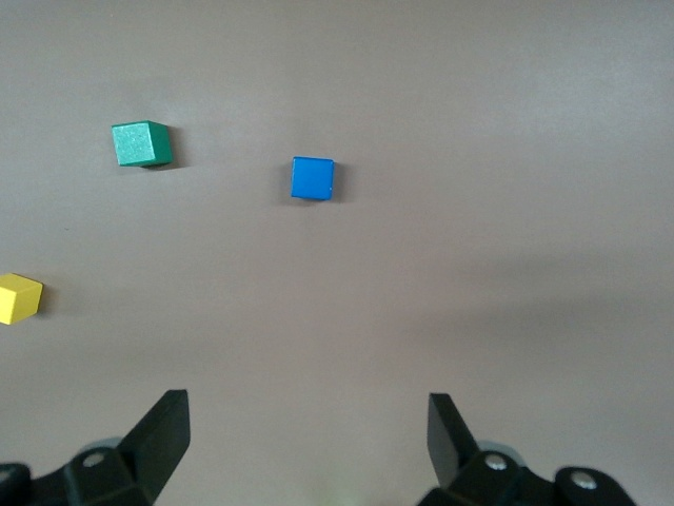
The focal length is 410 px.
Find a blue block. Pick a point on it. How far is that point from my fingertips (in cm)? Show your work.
Where the fingertips would meet: at (312, 403), depth: about 16.4 cm
Blue block: at (312, 173), depth: about 49.6 cm
Forward = object depth - fingertip depth = 49.6 - 16.4 = 33.2 cm
Right of the fingertips: about -2.3 cm
Down from the fingertips: about -15.8 cm
Distance = sqrt(forward^2 + right^2 + down^2) = sqrt(33.2^2 + (-2.3)^2 + (-15.8)^2) = 36.8 cm
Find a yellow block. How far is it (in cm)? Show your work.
Pixel: (19, 292)
Edges: (21, 276), (21, 318)
Apparent size = 318 - 276 = 42 px
Actual size: about 5.9 cm
Depth = focal length * actual size / apparent size = 410 * 5.9 / 42 = 57.6 cm
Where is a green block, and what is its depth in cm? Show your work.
Pixel: (141, 141)
Edges: (115, 148), (169, 140)
Apparent size = sqrt((169 - 115)^2 + (148 - 140)^2) = 55 px
Actual size: about 6.5 cm
Depth = focal length * actual size / apparent size = 410 * 6.5 / 55 = 48.5 cm
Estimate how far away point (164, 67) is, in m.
0.529
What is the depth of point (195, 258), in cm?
57.4
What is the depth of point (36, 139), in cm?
54.9
